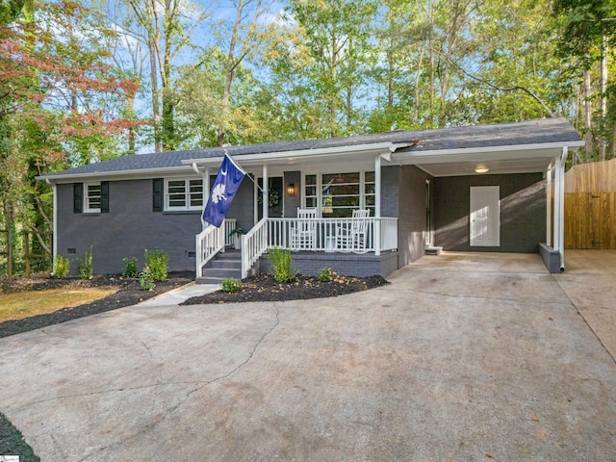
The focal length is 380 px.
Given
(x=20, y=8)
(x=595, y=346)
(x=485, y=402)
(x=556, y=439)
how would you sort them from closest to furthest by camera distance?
1. (x=556, y=439)
2. (x=485, y=402)
3. (x=595, y=346)
4. (x=20, y=8)

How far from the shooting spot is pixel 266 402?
9.35 ft

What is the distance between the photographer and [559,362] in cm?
348

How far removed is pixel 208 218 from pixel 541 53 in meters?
19.2

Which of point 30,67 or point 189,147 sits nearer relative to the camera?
point 30,67

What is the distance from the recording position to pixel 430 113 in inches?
818

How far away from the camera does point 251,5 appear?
21062mm

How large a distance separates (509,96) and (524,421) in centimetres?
2076

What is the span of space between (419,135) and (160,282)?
776 cm

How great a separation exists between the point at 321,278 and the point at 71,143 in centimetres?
1580

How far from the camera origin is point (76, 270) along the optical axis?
491 inches

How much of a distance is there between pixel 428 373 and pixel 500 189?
9.97 m

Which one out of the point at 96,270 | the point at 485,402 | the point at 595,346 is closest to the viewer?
the point at 485,402

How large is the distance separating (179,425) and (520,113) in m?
22.2

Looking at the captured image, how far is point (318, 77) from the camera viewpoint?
22.2 meters

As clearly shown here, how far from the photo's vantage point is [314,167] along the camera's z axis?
32.8 feet

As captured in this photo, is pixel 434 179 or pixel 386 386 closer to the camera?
pixel 386 386

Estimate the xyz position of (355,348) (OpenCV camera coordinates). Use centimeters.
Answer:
(50, 123, 400)

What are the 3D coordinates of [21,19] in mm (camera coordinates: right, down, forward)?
(-7052, -5203, 9422)

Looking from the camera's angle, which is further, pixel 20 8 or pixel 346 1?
pixel 346 1

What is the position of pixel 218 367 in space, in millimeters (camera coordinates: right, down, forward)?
(-841, 1273, 3576)

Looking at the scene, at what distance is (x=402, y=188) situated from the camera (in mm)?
9352

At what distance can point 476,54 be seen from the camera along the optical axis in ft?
68.3
